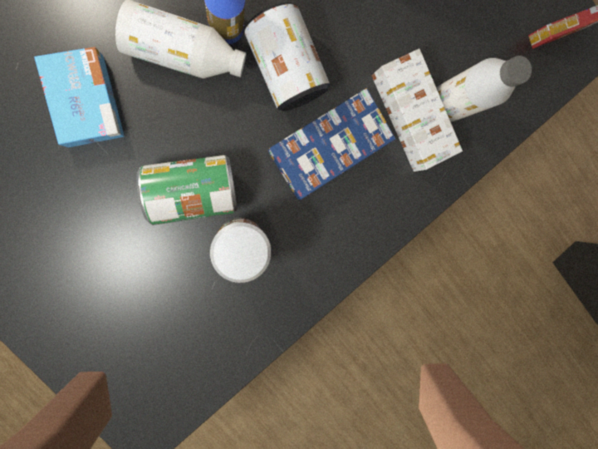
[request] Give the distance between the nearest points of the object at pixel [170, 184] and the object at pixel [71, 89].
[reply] 51mm.
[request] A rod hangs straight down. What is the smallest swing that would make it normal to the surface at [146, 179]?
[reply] 29°.
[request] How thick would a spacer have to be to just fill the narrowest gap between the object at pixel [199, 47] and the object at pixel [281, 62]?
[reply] 9mm.
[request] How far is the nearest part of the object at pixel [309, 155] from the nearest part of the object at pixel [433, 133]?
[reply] 17mm.
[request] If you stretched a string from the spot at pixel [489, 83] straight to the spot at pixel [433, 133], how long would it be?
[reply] 96mm.
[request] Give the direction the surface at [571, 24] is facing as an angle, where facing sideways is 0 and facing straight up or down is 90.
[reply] 90°.
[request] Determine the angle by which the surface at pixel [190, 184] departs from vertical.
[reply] 82°.
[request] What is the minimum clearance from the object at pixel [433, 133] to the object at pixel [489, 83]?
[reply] 5mm.
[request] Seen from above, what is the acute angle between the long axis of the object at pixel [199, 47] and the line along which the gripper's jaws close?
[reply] 16°.
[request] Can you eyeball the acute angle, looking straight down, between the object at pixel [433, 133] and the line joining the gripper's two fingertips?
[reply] 65°.
